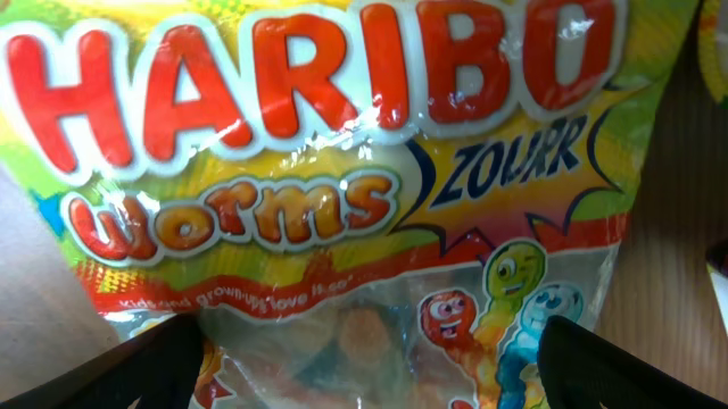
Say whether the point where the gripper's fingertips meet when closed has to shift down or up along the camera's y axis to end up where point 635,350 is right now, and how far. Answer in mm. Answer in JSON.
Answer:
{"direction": "down", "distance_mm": 19}

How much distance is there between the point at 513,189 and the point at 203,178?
0.196ft

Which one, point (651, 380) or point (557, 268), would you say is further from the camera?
point (557, 268)

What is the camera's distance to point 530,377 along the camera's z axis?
94 millimetres

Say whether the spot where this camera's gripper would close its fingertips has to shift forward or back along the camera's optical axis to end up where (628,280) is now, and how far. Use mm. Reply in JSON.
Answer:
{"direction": "forward", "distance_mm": 21}

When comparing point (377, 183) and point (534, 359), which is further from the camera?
point (534, 359)

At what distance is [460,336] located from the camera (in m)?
0.087

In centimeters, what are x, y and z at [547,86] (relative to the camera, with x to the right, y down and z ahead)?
(3.3, -2.2, 6.7)

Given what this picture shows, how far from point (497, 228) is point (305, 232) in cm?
4.0

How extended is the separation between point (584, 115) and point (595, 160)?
0.035ft

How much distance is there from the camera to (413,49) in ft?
0.202

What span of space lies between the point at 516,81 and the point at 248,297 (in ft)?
0.221

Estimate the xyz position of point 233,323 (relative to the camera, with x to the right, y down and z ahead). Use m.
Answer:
(-0.030, 0.026, 0.082)

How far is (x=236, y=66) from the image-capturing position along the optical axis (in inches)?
2.44

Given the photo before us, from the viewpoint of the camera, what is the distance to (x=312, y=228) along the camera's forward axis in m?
0.072

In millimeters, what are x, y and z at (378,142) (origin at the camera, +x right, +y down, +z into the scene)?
(2, -11, 66)

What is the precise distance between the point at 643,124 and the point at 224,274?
0.093 meters

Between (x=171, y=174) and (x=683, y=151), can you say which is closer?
(x=171, y=174)

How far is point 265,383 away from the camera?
0.091 m

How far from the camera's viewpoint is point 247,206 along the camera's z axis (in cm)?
6.9

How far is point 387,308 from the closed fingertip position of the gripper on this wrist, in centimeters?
1.7

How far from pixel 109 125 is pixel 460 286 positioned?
2.95 inches

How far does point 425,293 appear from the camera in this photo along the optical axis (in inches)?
3.23

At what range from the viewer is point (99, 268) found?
0.074 metres

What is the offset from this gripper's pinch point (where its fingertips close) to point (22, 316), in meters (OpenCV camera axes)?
(-0.091, -0.004, 0.003)
